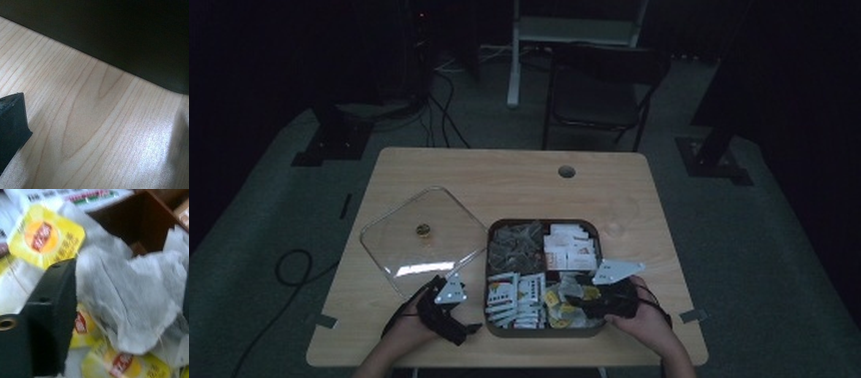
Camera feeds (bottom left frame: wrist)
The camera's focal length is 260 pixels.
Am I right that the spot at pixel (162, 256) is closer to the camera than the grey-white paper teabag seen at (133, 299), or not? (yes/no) no
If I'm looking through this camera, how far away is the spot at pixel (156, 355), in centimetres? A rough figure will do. Measured from the camera, the spot at pixel (156, 355) is 11 cm away.
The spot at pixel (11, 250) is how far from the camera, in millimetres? The spot at pixel (11, 250) has a depth from the camera of 121 mm.
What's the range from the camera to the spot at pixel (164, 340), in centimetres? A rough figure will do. The spot at pixel (164, 340) is at a depth of 11 cm.
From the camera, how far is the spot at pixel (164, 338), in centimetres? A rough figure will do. The camera sees the spot at pixel (164, 338) at a depth of 11 cm.
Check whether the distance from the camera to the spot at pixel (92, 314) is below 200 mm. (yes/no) yes
